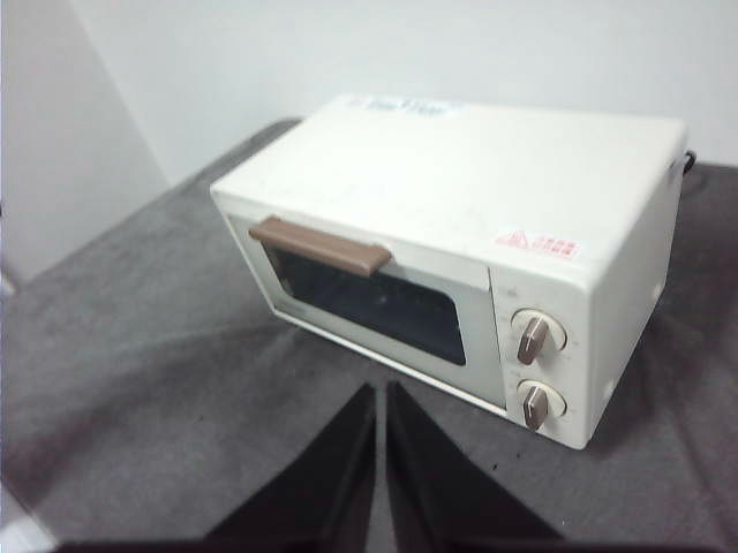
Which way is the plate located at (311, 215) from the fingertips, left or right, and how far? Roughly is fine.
No plate in view, so I can't say.
Where in the image can you see the oven?
(461, 220)
